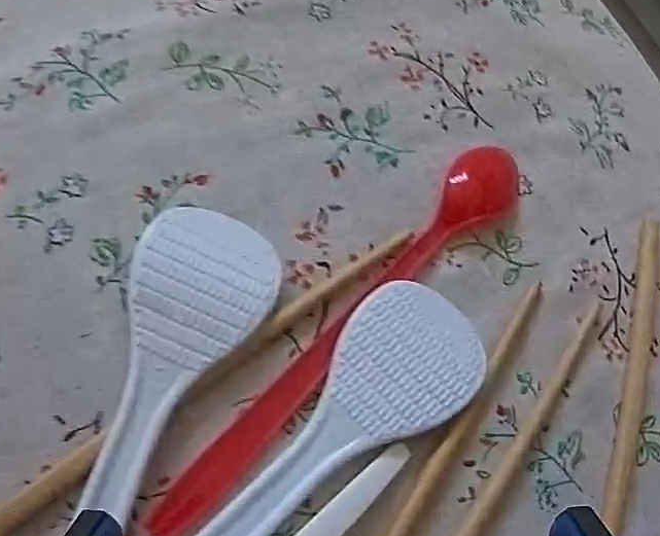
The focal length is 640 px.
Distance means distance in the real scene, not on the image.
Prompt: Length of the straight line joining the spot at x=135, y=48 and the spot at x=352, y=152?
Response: Roughly 9.8 cm.

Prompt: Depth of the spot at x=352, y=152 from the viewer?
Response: Roughly 23.5 cm.

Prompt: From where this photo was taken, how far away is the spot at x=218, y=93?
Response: Roughly 23.6 cm.

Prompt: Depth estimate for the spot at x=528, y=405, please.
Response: Roughly 20.7 cm.

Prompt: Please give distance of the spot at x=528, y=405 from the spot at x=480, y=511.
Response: Roughly 4.2 cm.

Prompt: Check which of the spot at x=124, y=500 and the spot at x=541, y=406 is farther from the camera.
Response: The spot at x=541, y=406.

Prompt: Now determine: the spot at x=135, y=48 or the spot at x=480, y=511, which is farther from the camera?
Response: The spot at x=135, y=48.

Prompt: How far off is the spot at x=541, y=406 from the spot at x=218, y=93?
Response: Roughly 16.5 cm.

